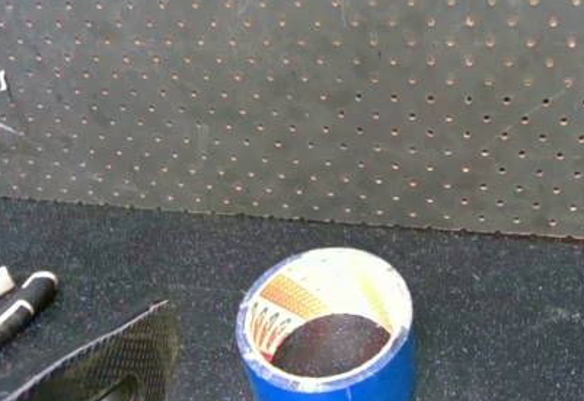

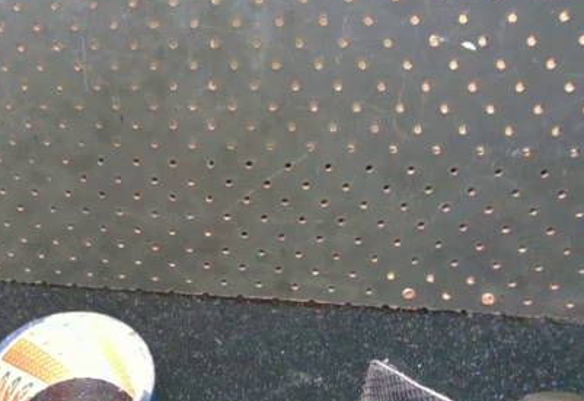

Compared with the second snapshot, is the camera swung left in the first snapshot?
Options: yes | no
yes
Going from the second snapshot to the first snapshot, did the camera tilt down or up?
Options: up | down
down
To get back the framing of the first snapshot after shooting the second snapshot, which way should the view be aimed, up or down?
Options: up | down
down
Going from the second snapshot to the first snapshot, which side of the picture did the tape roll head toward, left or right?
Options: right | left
right
